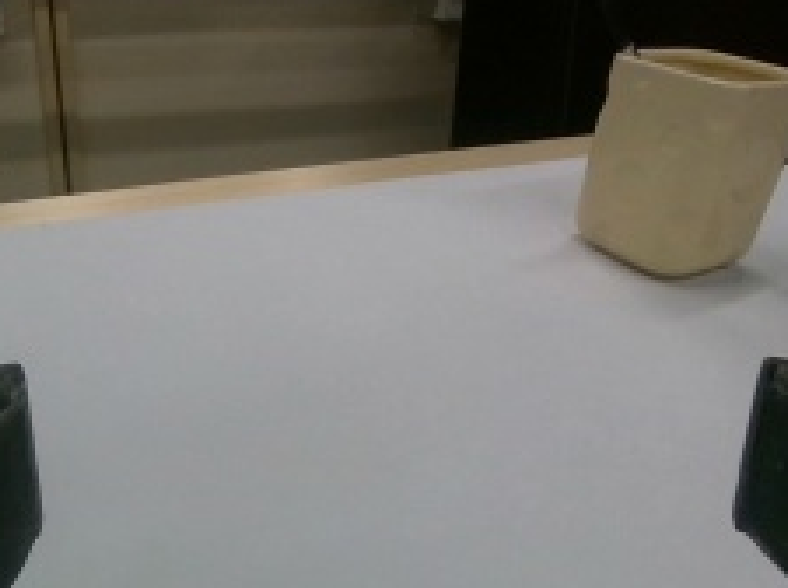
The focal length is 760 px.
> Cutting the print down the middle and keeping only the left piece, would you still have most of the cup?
No
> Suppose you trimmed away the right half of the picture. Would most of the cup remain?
No
